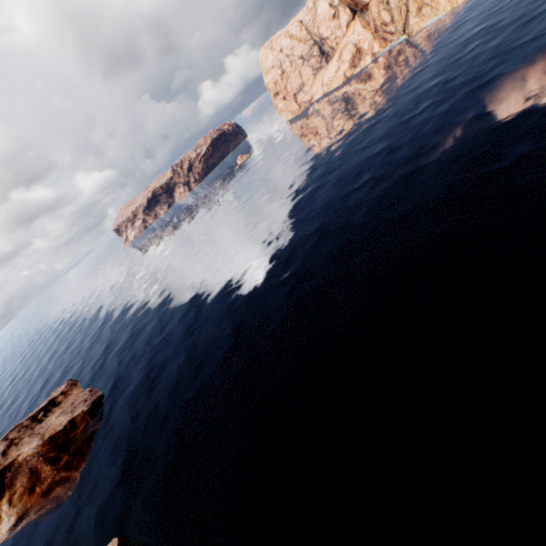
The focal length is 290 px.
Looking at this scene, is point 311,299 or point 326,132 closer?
point 311,299

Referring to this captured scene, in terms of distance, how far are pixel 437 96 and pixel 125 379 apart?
73555mm

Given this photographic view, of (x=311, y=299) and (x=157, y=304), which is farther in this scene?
(x=157, y=304)

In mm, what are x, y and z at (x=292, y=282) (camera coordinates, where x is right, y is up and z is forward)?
(2735, -1368, 38954)

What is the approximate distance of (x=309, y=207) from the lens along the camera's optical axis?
5253 centimetres

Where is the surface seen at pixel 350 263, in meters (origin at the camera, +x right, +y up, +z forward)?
(9.23, 1.17, 34.41)

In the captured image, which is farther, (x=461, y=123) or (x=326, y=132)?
(x=326, y=132)

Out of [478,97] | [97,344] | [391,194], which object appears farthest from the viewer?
[97,344]

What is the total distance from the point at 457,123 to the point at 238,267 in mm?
40311

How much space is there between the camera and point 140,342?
188 ft

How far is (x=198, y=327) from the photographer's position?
46798 mm

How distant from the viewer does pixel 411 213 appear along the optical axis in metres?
33.9

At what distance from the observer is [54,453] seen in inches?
1706

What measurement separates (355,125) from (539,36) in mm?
32083

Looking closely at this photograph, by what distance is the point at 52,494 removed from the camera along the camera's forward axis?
3941 cm

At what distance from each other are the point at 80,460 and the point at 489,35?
10099cm

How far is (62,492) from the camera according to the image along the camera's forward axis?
38.3 m

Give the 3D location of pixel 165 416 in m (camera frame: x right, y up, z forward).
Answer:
(-13.20, -17.77, 35.86)

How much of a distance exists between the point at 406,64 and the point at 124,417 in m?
101

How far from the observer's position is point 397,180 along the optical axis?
133 feet

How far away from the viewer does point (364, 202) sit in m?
42.0

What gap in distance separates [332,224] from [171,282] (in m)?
45.3

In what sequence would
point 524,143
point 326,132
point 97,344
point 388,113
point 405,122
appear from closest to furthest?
point 524,143 → point 405,122 → point 388,113 → point 97,344 → point 326,132
